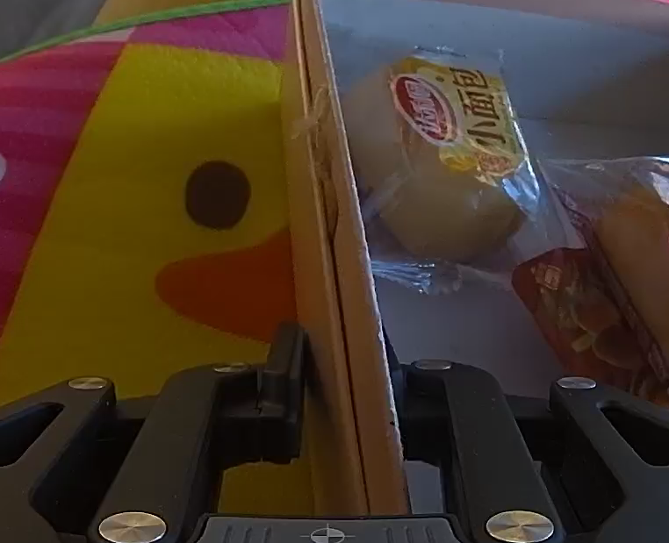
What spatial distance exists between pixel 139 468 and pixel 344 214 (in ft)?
0.205

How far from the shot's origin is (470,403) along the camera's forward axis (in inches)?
3.47

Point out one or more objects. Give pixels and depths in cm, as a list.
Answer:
- pink box [526,11]: 21.7 cm
- yellow-labelled bun packet [447,163]: 18.1 cm
- colourful play mat [15,213]: 18.6 cm
- small red packet [573,310]: 17.1 cm

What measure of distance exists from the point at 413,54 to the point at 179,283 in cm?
10.8

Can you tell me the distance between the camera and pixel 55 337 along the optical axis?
164 millimetres

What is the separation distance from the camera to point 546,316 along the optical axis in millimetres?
170

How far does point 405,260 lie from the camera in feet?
0.624

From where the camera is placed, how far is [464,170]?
181 mm

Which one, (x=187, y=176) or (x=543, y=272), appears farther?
(x=187, y=176)

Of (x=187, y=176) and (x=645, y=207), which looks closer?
(x=645, y=207)

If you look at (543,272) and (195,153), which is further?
(195,153)

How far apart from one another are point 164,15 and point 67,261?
15.9 centimetres

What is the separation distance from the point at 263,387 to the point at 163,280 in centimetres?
9.5

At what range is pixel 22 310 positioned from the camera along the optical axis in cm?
16.6

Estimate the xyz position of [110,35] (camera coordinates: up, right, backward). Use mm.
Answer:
(103, -100, -267)

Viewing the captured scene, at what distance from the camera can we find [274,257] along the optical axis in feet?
0.653

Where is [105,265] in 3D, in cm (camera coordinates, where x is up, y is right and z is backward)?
(0.1, -6.6, -18.3)

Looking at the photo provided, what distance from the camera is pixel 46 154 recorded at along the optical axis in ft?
0.674
